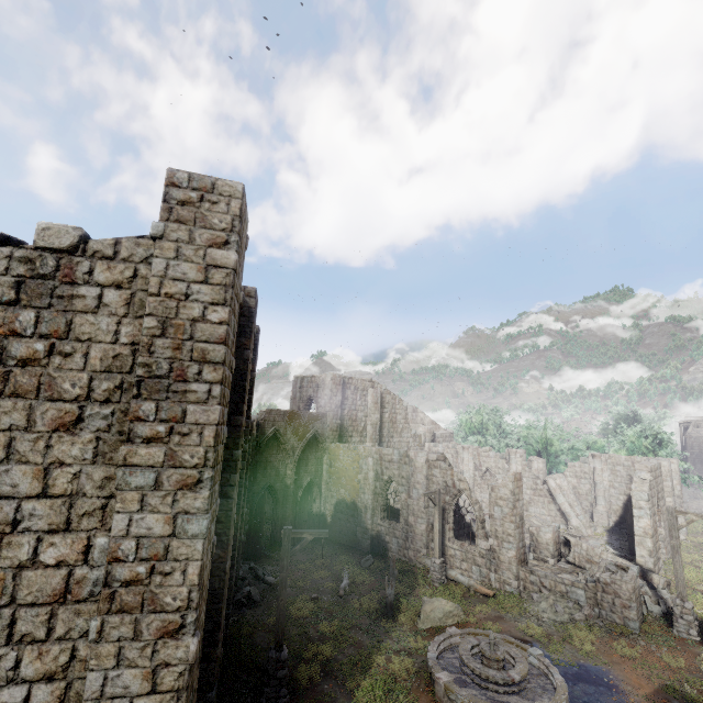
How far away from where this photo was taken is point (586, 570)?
20.2 meters

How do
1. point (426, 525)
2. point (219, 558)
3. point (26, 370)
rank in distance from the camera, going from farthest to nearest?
point (426, 525)
point (219, 558)
point (26, 370)

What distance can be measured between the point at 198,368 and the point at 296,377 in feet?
95.4

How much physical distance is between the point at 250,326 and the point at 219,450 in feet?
18.0

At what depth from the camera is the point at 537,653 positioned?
11969mm

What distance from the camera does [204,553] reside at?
5461 millimetres

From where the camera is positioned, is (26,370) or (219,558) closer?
(26,370)

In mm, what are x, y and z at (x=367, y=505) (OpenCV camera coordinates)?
(1142, 11066, 25203)

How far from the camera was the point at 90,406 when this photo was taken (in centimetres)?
553

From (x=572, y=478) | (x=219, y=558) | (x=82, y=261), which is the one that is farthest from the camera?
(x=572, y=478)

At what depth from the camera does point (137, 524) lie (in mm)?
5184

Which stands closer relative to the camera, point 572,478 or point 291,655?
point 291,655

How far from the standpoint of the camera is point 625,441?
35000 mm

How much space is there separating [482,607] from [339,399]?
59.7 feet

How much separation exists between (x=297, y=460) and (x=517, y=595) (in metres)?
16.1

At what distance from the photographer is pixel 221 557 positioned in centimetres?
966

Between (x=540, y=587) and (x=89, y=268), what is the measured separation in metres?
21.5

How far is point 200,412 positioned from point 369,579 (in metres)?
18.3

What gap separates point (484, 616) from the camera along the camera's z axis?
15.3m

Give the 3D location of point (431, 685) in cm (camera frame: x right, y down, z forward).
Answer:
(253, 1062, 1116)

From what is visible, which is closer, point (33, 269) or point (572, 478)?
point (33, 269)

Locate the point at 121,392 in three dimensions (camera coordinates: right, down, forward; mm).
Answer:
(-3703, 663, 5656)

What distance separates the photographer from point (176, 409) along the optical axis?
5547mm
